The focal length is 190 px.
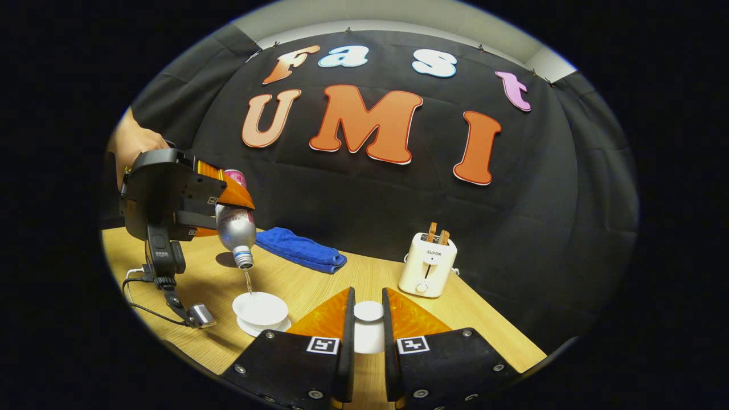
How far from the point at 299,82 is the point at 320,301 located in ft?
3.04

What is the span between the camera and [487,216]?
21.13 inches

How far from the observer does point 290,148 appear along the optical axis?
2.117ft

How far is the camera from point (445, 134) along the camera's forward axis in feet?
1.71

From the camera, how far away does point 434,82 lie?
1.618 ft

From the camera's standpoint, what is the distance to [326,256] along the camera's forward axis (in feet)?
1.83

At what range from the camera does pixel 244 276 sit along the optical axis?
354 mm

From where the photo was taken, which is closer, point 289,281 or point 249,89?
point 289,281

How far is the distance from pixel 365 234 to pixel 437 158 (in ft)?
1.31

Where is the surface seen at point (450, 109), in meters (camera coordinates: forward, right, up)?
(0.498, 0.293, 0.395)

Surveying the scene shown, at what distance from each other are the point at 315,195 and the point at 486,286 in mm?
803

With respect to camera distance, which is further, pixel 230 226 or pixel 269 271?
pixel 269 271

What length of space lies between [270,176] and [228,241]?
55.8 cm

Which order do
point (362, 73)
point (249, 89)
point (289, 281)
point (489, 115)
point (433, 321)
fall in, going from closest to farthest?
point (433, 321)
point (289, 281)
point (489, 115)
point (362, 73)
point (249, 89)

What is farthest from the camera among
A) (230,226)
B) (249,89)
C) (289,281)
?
(249,89)

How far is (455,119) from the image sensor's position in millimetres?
501

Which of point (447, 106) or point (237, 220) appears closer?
point (237, 220)

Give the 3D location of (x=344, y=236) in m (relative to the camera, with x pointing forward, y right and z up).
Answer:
(0.693, -0.082, -0.119)

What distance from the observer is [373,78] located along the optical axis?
539 mm

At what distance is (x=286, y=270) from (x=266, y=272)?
6.2 cm

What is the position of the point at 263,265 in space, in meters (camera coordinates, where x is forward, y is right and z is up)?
(0.450, -0.298, -0.186)

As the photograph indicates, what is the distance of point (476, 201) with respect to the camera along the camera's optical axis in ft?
1.77

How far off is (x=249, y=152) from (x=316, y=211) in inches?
18.18
